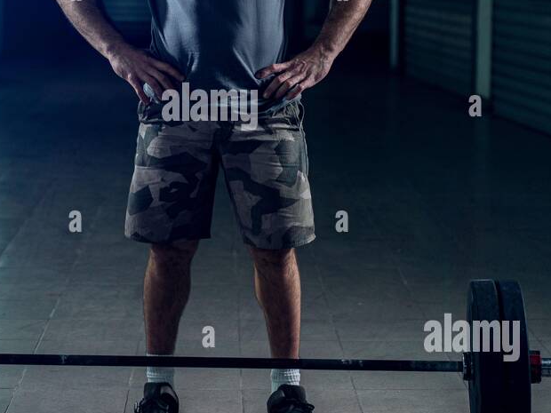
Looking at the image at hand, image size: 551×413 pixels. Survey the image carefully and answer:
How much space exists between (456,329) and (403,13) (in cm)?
1217

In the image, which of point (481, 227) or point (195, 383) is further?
point (481, 227)

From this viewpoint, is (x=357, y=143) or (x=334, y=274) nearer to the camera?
(x=334, y=274)

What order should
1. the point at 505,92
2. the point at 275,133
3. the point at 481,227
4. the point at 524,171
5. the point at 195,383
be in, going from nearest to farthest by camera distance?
the point at 275,133 → the point at 195,383 → the point at 481,227 → the point at 524,171 → the point at 505,92

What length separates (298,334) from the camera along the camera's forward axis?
3.74m

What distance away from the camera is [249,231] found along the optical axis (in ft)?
11.8

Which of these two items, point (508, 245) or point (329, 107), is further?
point (329, 107)

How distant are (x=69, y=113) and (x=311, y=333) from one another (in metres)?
7.57

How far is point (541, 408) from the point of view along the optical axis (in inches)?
160

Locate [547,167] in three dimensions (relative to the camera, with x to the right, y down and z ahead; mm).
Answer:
(1850, -269, 9209)

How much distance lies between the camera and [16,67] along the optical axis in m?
17.2

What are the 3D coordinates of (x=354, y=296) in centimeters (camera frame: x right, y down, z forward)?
(32, 37, 552)

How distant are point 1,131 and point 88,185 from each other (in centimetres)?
287

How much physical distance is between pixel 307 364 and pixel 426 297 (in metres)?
2.16

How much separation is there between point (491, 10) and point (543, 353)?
334 inches

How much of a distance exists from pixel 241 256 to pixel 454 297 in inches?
45.1

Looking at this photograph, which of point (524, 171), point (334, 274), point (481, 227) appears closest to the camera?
point (334, 274)

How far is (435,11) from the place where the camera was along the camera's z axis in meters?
15.1

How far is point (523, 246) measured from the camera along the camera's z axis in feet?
21.5

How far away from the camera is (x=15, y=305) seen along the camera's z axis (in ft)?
17.3

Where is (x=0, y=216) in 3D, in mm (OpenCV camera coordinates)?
(-1489, 54, 7179)

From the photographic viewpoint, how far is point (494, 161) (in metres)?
9.47

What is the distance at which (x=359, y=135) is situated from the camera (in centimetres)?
1075
